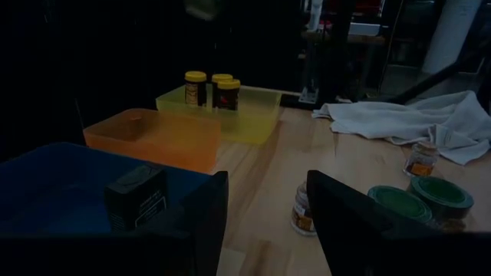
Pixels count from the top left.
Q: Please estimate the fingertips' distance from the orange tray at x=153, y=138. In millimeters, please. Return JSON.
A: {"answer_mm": 436}
